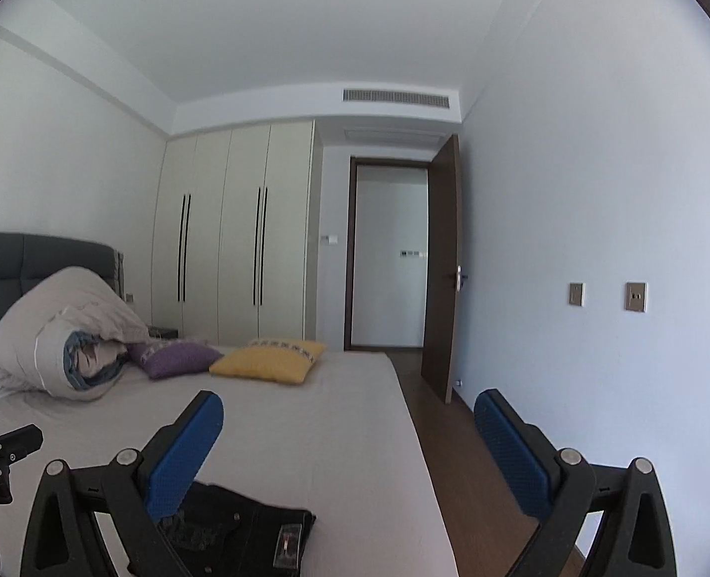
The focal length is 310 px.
- How far from the camera would you say the pants near column 242, row 544 is in meters? Digits only.
= 0.32
- Work out how far pixel column 400, row 185 is from the camera's viewpoint. Report lengths in meters. Digits only.
= 3.43
- Tell me the distance from the viewpoint to pixel column 319, row 402. Report lengths in meters. Digits only.
= 0.96
- Work out how far pixel column 308, row 72 is from the camera's viewpoint. Report lengths in meters. Digits only.
= 2.18
- how far apart the pants near column 242, row 544 and pixel column 319, row 402
Report lengths in meters. Digits only.
= 0.65
- Tell me the distance between the camera and pixel column 449, row 159. Report lengths in meters. Digits only.
= 2.34
- From the camera's viewpoint, is pixel column 519, row 269 closer in than pixel column 440, row 294? (Y/N)
= Y
- If I'm looking through this camera, how far away is pixel column 241, row 308 in meters? Digits only.
= 2.34
